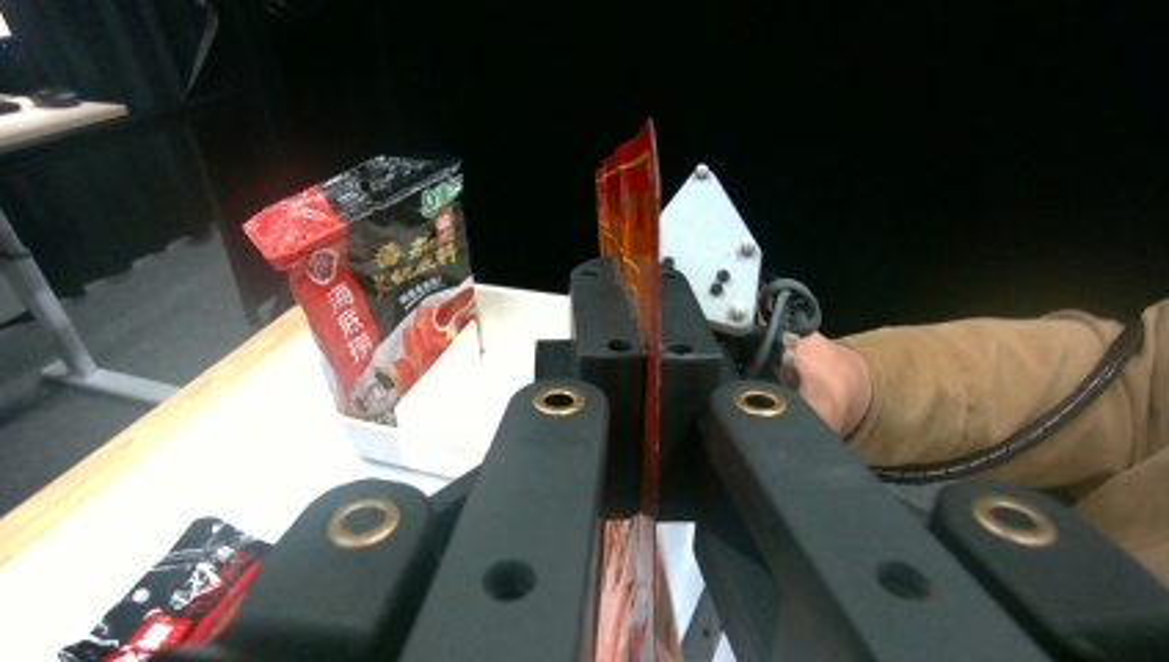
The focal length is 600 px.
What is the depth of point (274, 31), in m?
1.283
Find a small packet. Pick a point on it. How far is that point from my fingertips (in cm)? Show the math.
Where the fingertips would meet: pixel (610, 305), depth ≈ 10.8 cm
Small packet: pixel (362, 238), depth ≈ 39.4 cm
Ahead = object depth - fingertip depth = 39.4 - 10.8 = 28.6 cm
Right of the fingertips ≈ -15.1 cm
Down from the fingertips ≈ -5.7 cm
Total distance = √(ahead² + right² + down²) = √(28.6² + (-15.1)² + (-5.7)²) = 32.8 cm
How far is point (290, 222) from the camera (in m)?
0.365
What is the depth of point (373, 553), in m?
0.054
